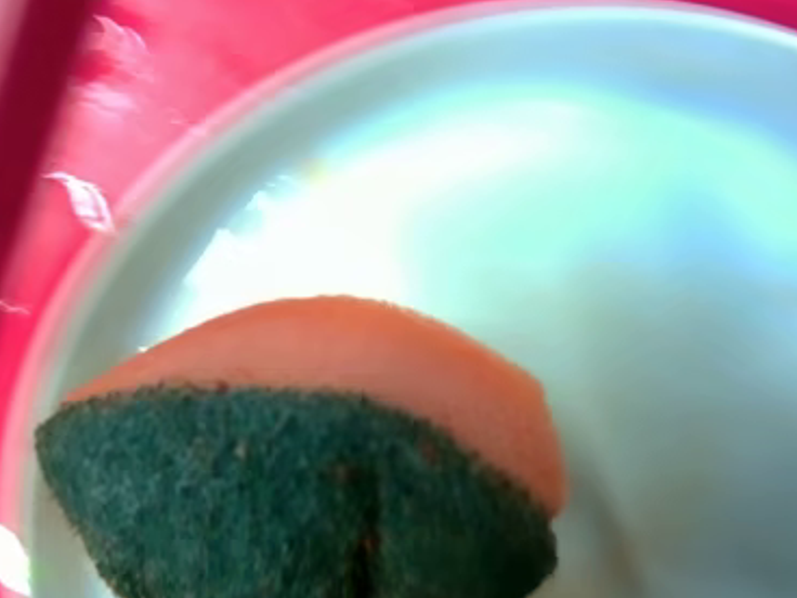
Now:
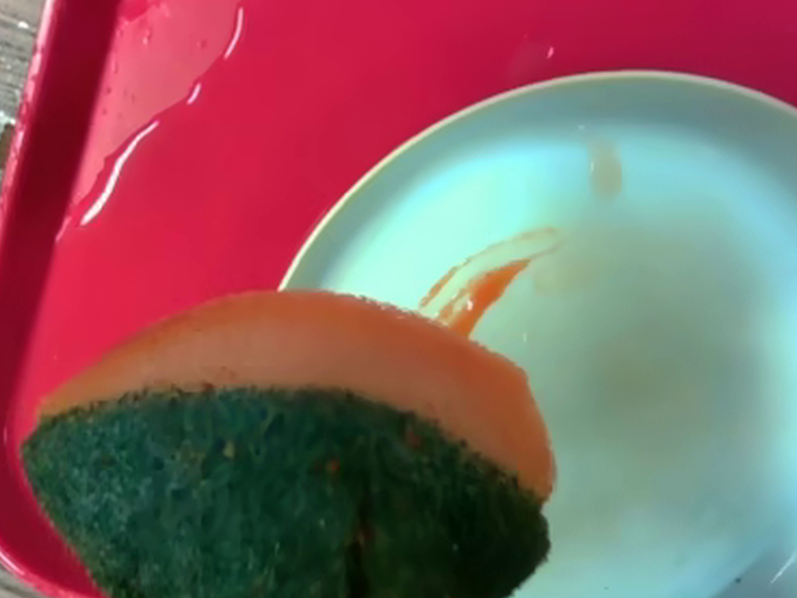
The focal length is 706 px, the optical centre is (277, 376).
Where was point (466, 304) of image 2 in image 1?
hidden
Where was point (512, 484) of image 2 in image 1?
on the gripper
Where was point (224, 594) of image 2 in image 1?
on the gripper
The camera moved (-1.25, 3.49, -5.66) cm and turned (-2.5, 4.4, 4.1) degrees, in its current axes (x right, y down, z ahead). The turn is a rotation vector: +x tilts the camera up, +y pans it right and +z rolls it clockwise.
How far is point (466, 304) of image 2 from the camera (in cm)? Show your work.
Same point in image 1: hidden, so can't triangulate
Depth by eye ≈ 19.8 cm
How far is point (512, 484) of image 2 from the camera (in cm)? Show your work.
Same point in image 1: it moves with the camera, so can't triangulate
Depth by eye ≈ 7.3 cm
